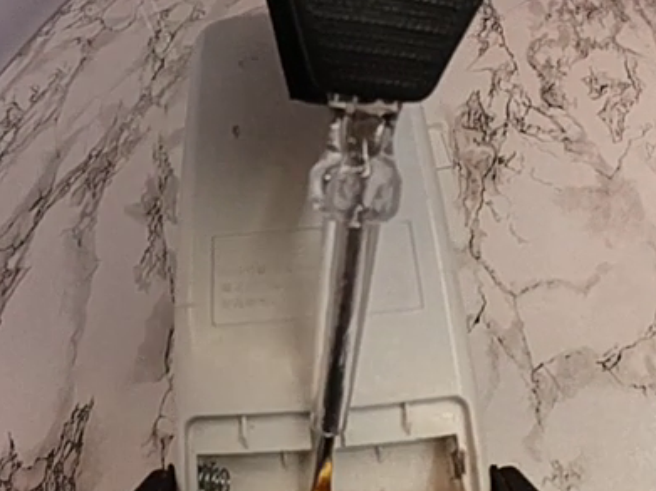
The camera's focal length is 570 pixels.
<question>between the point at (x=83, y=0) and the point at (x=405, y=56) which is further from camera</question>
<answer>The point at (x=83, y=0).</answer>
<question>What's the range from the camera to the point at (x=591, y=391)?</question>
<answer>23.5 cm.</answer>
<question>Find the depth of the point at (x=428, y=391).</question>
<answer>9.4 cm.</answer>
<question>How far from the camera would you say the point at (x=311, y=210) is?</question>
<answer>10.5 cm.</answer>
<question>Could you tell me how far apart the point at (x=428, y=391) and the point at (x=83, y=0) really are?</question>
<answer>66.4 cm.</answer>
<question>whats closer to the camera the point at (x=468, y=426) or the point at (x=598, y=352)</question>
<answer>The point at (x=468, y=426).</answer>
